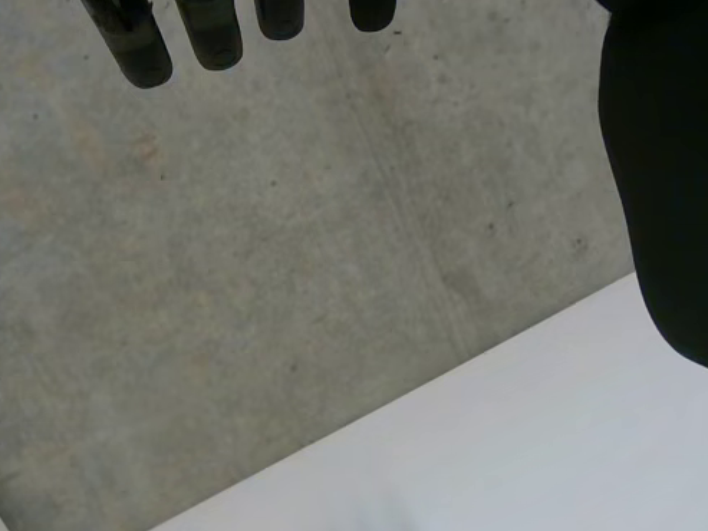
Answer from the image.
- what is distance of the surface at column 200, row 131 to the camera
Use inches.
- Approx. 25.5in
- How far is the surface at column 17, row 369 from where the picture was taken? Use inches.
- Approx. 25.7in
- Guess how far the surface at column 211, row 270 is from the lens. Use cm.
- Approx. 67.5cm
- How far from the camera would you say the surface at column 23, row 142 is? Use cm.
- Approx. 61.8cm
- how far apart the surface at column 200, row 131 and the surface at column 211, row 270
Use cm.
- Approx. 16.1cm
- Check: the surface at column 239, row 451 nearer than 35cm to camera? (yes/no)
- No
